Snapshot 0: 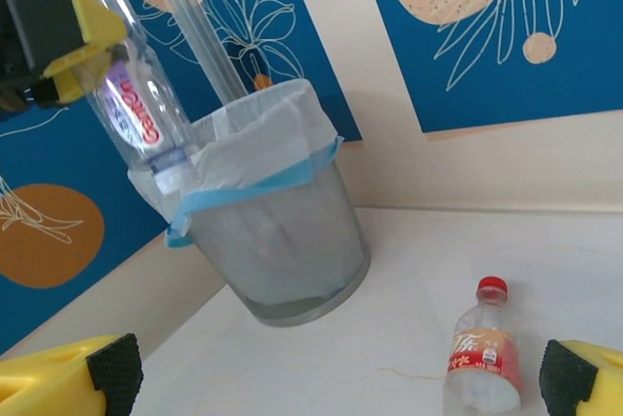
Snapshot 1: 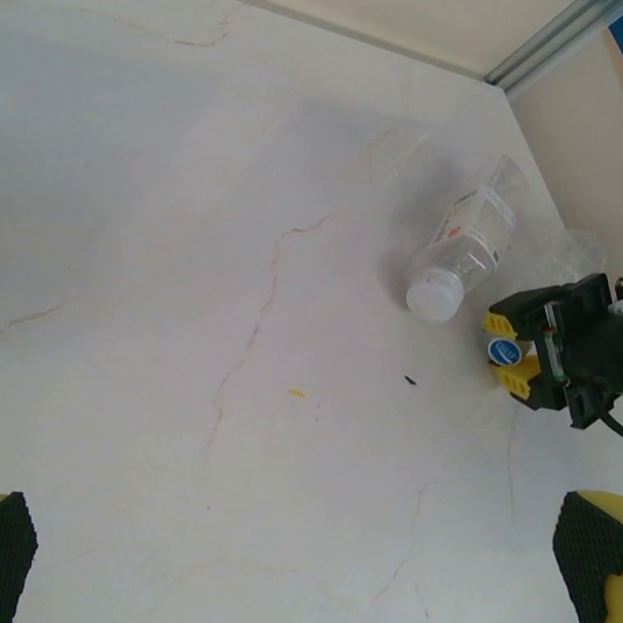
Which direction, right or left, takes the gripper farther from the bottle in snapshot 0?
Left
